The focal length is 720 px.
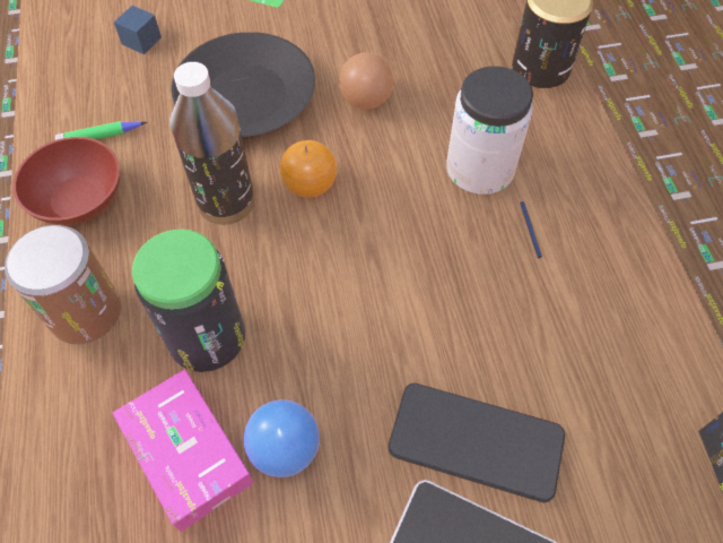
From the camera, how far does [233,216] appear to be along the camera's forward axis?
0.787m

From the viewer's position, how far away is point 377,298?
0.749m

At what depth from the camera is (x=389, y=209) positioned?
806 millimetres

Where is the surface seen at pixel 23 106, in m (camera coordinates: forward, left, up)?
(0.886, 0.415, 0.202)

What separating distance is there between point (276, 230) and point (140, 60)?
32.3 cm

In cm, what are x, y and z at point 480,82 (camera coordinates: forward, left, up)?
(73.1, -12.1, 19.1)

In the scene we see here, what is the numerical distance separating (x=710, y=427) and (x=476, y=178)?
1.102ft

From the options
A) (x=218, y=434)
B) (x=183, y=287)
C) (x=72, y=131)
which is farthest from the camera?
(x=72, y=131)

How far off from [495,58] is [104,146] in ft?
1.615

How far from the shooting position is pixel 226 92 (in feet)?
2.925

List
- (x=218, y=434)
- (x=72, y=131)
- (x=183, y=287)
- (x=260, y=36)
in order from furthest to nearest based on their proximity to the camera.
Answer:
(x=260, y=36) → (x=72, y=131) → (x=218, y=434) → (x=183, y=287)

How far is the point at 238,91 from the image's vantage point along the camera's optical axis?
0.892 meters

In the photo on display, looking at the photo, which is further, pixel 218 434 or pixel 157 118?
pixel 157 118

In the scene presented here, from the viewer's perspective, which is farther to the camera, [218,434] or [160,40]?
[160,40]

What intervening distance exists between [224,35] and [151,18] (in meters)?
0.094

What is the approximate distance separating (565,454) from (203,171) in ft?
1.439

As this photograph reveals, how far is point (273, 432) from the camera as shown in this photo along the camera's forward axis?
60.9cm

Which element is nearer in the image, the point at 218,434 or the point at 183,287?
the point at 183,287

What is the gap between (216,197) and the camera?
2.468 feet

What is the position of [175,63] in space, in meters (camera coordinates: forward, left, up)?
(0.922, 0.237, 0.265)

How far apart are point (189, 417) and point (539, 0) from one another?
58.9cm

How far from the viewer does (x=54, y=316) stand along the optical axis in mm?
666

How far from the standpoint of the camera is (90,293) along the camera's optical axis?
26.34 inches
